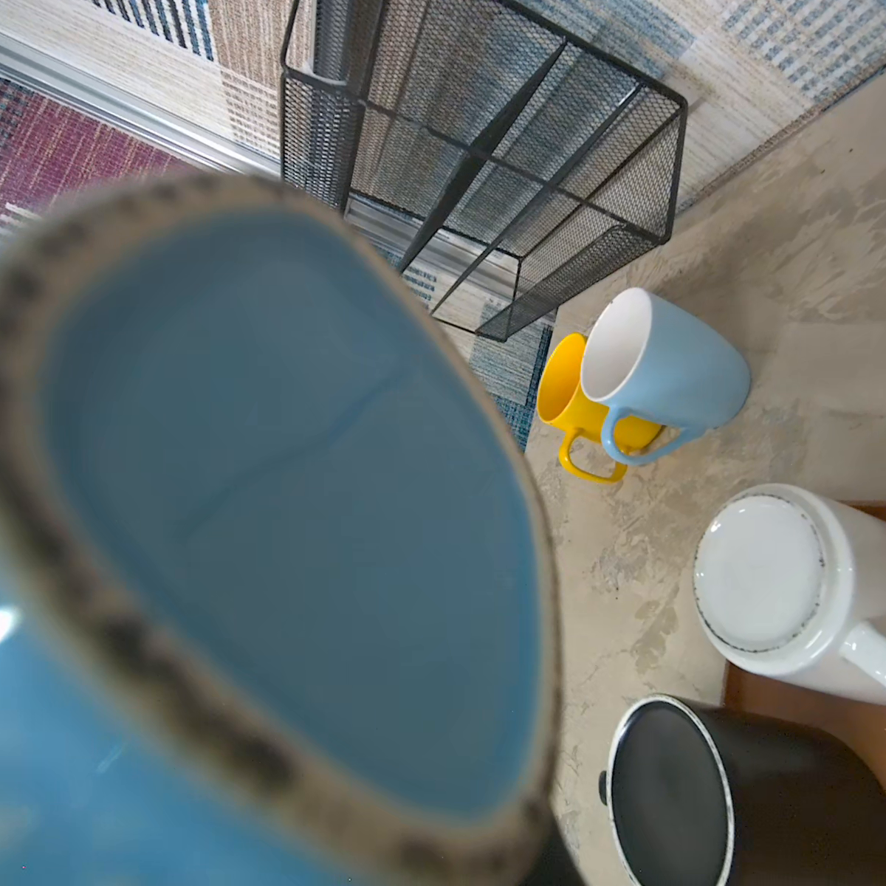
**An arm moving in from the image's left side grabs the first object it reaches horizontally. Which is it, the white mug located at 832,601 or the yellow mug located at 566,410?**
the yellow mug

**If the blue mug located at 664,371 slid sideways at a constant speed, which way, right or left, would get it out of the photo sooner?**
right

**If someone said the white mug located at 832,601 is farther from the camera than the yellow mug located at 566,410, would they be right or wrong?**
wrong

**In a mirror-image copy of this picture, where would the yellow mug located at 566,410 be relative to the white mug located at 832,601: left or right?**
right

**To move the blue mug located at 664,371 farther from the frame's centre, would a right or left pan of the camera help?**
left

